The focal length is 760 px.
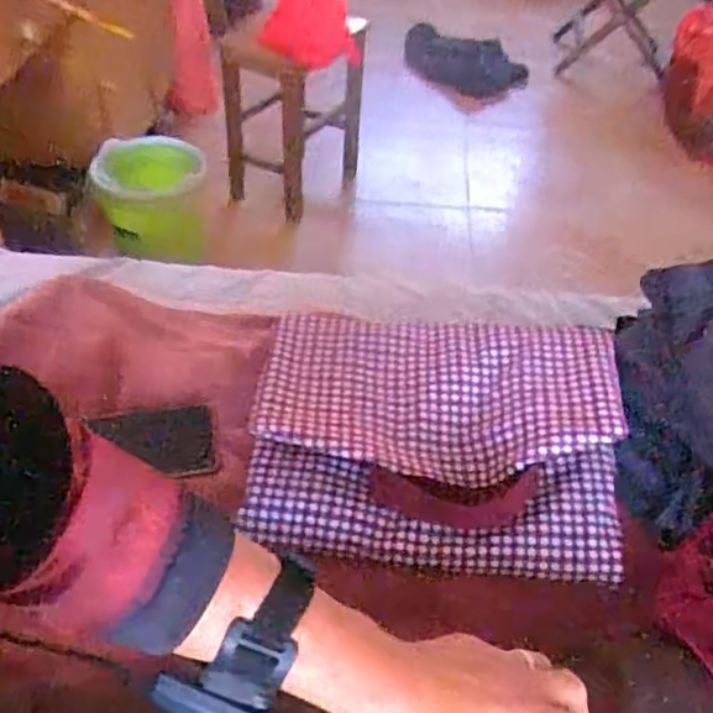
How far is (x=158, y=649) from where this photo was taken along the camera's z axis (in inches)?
14.62

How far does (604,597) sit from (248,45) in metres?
1.677

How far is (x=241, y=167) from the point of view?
2226mm

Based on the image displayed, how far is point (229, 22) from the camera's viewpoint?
6.761ft

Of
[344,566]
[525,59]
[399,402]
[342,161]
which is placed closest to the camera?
[344,566]

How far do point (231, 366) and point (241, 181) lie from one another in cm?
155.4

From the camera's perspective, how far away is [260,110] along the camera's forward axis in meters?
2.064

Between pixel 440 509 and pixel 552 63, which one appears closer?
pixel 440 509

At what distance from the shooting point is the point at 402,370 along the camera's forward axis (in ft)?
2.349

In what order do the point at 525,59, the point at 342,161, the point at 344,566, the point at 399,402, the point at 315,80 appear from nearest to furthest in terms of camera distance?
1. the point at 344,566
2. the point at 399,402
3. the point at 315,80
4. the point at 342,161
5. the point at 525,59

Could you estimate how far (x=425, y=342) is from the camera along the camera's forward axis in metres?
0.735

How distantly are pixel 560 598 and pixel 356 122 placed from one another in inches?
70.47

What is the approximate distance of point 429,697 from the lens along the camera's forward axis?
1.229 feet

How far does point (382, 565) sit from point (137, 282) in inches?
19.02

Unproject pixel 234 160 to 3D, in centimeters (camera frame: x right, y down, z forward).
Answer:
(-35.3, -56.7, 219.0)

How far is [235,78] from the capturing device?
6.387 feet

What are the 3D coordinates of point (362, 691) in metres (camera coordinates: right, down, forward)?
(0.003, 0.164, 0.369)

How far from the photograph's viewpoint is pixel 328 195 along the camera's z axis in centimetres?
231.5

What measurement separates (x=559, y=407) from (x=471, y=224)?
5.613ft

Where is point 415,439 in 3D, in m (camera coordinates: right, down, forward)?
(0.052, 0.073, 0.665)

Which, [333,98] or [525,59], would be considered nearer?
[333,98]

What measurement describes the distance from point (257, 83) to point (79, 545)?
182.0 cm

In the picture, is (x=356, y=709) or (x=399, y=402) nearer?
(x=356, y=709)
